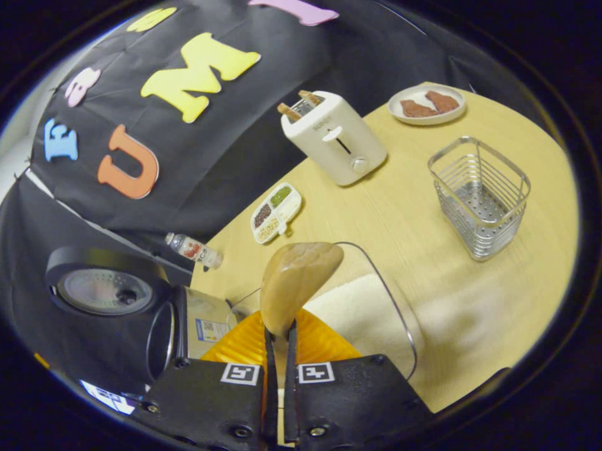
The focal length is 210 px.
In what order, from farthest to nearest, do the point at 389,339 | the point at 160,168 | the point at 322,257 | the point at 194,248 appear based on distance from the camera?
the point at 160,168 → the point at 194,248 → the point at 389,339 → the point at 322,257

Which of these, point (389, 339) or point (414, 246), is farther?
point (414, 246)

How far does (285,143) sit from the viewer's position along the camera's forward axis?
0.611m

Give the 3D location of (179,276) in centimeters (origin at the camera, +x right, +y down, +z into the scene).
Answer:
(-55.3, 26.9, 77.3)

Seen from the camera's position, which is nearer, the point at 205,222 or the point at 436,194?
the point at 436,194

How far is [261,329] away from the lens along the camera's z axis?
0.102 meters

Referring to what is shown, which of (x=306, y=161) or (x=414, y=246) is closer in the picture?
(x=414, y=246)

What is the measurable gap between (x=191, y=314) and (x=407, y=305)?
0.283 metres

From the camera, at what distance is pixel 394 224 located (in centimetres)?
27.5

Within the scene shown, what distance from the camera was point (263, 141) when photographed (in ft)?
1.954

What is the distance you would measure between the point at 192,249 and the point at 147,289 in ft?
0.885

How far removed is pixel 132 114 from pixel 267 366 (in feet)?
2.833

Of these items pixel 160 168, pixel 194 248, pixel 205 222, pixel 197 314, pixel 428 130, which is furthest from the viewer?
pixel 205 222

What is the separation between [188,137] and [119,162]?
33.0 cm

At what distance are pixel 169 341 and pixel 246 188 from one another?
0.620 m

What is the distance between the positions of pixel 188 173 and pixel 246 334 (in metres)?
0.707

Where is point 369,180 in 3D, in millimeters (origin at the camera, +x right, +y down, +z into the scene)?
(130, -96, 357)

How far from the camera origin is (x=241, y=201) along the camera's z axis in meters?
0.734

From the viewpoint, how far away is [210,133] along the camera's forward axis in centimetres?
55.1

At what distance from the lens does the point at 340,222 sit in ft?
1.162

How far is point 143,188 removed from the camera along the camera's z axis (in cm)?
60.0

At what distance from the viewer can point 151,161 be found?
555 mm

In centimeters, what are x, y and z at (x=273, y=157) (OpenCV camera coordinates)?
(-8.9, -26.1, 64.0)
